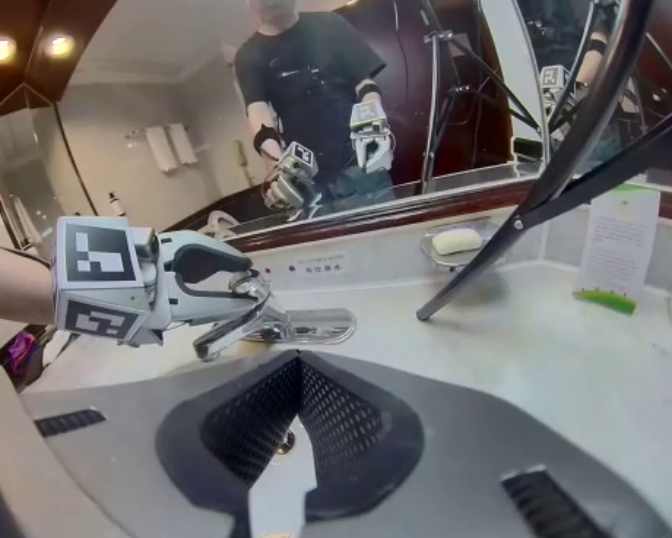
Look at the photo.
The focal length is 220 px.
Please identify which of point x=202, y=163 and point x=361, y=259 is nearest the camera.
The nearer one is point x=361, y=259.
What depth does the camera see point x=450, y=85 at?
The depth is 0.395 meters.
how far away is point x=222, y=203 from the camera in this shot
It's 1.820 meters away.
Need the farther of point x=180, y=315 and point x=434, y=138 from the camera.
Point x=434, y=138 sits farther back.
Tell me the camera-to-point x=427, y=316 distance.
I'd say 0.278 meters.
